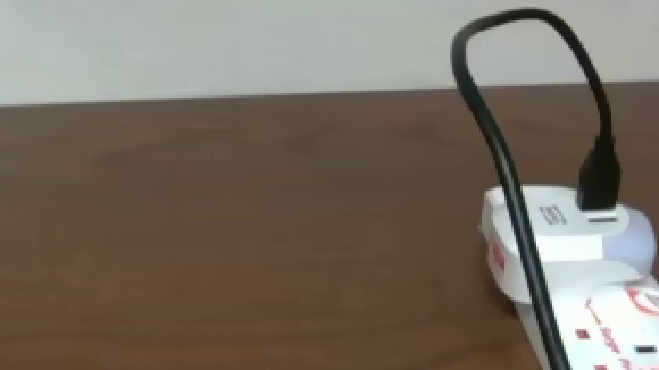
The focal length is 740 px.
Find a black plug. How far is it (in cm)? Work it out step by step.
Position in the image: (601, 162)
Opposite edges: (598, 137), (598, 209)
Span in pixels = 209 - 137 = 72 px
True span: about 3.3 cm
Depth = focal length * true span / span in pixels = 740 * 3.3 / 72 = 33.9 cm
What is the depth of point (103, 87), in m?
0.63
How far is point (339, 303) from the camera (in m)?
0.38
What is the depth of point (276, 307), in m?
0.38
